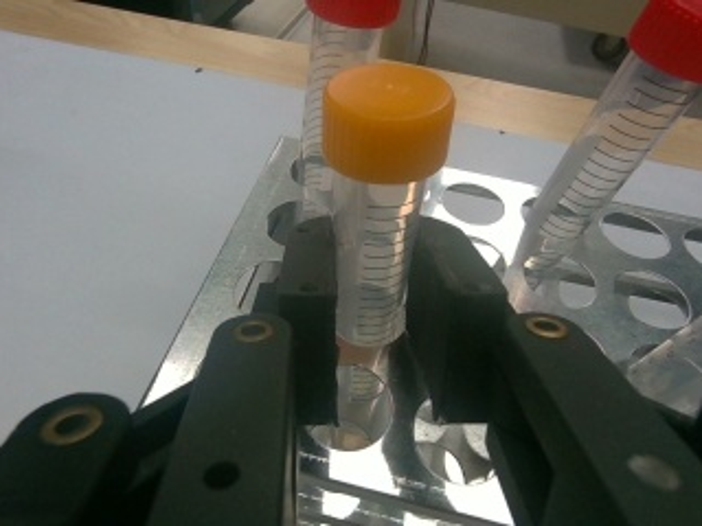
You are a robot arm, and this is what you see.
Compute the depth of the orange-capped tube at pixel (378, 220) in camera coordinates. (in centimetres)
7.3
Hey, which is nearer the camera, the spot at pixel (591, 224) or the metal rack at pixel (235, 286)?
metal rack at pixel (235, 286)
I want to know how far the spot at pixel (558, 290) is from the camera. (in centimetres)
11.9
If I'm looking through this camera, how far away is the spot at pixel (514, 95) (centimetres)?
36.8
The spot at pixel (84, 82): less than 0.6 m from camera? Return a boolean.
True
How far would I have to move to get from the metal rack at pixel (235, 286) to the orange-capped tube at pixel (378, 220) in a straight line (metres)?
0.051
